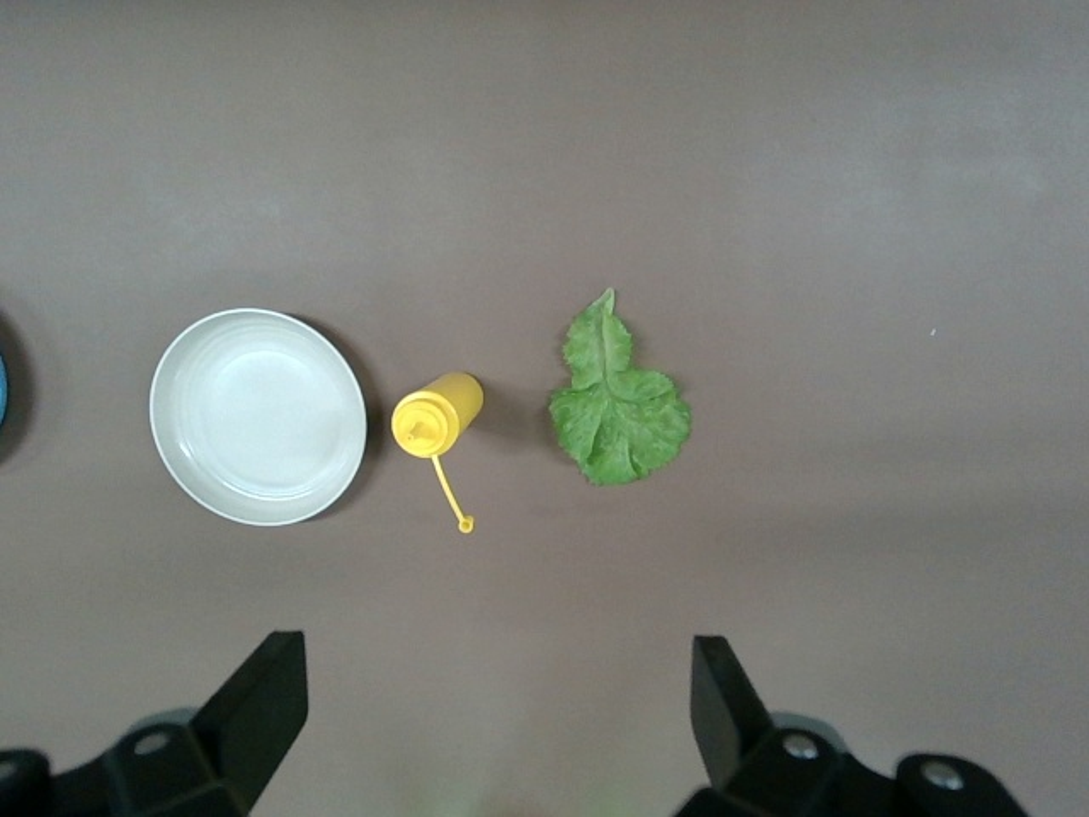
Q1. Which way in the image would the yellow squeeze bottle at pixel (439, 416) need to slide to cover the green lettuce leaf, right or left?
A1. Right

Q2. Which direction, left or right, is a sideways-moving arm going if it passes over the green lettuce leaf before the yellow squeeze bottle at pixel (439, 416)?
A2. Left

